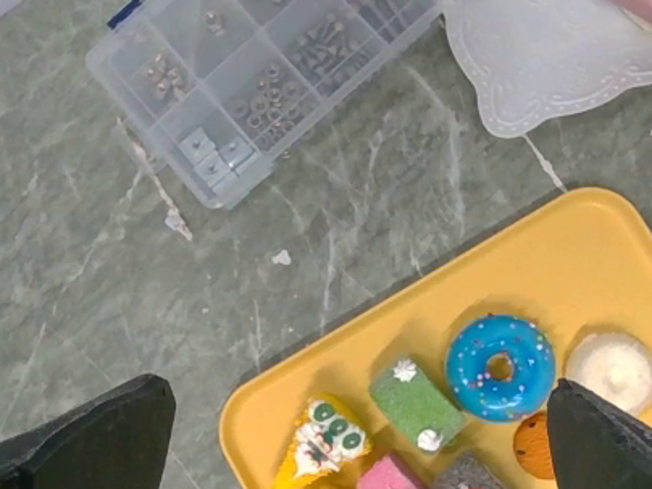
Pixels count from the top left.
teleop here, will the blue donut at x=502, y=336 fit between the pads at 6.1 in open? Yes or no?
Yes
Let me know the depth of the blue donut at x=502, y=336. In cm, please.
42.7 cm
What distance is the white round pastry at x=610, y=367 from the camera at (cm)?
42.0 cm
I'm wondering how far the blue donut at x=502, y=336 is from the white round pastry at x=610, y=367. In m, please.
0.067 m
